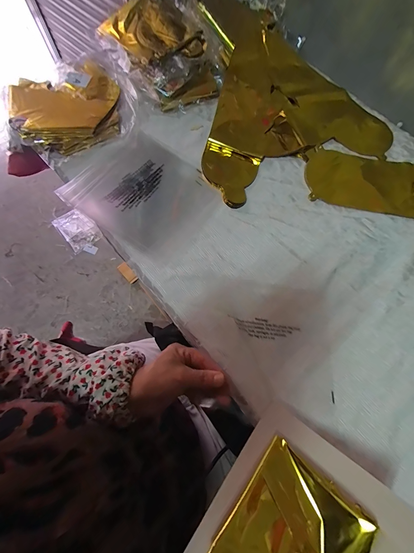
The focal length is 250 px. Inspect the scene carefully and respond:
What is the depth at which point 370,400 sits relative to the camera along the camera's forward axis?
0.35 m

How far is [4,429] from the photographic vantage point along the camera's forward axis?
0.22 meters

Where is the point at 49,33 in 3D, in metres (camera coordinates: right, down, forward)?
(-0.642, -0.992, 0.997)

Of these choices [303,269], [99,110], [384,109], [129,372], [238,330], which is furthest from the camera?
[384,109]

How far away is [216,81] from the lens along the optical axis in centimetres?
51.4

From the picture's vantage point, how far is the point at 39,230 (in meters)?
1.25

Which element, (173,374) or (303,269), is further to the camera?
(303,269)

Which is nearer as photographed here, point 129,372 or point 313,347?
point 129,372

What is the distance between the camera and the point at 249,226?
0.44 m

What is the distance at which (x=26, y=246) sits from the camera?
4.000 ft

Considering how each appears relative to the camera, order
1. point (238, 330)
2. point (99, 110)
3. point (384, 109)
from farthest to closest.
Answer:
point (384, 109) → point (99, 110) → point (238, 330)

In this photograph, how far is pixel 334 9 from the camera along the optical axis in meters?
0.49

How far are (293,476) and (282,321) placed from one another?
0.18m

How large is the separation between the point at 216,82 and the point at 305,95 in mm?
188

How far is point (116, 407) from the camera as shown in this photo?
0.29m

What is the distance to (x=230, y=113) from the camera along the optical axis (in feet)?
1.63

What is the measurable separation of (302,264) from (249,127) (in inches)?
11.71

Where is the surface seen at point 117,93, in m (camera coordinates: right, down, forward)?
(-0.180, -0.367, 0.495)

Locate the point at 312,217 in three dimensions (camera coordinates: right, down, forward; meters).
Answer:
(0.190, -0.107, 0.457)

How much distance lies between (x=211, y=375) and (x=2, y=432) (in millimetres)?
209

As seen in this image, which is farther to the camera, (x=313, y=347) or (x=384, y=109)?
(x=384, y=109)

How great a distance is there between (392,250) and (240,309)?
0.29 metres

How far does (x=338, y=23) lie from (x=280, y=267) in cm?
52.0
